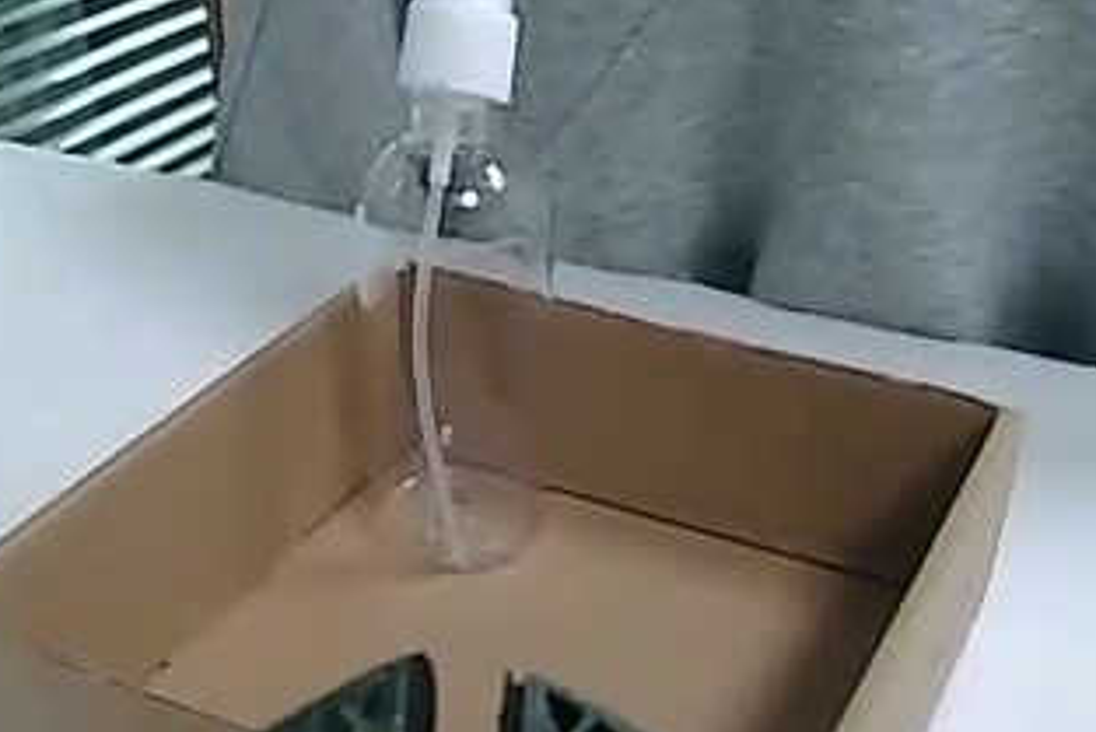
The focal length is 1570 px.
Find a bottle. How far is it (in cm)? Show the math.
Position in the image: (456, 201)
Edge pixels: (373, 227), (548, 216)
Apparent size = √((548 − 373)² + (227 − 216)²) = 175 px
Physical size ≈ 3.8 cm
Depth = focal length × physical size ÷ apparent size = 1570 × 3.8 ÷ 175 = 34.1 cm
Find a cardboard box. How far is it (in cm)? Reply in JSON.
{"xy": [754, 576], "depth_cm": 37.4}
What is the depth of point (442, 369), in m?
0.35
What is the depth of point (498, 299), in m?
0.35
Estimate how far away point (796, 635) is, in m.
0.36
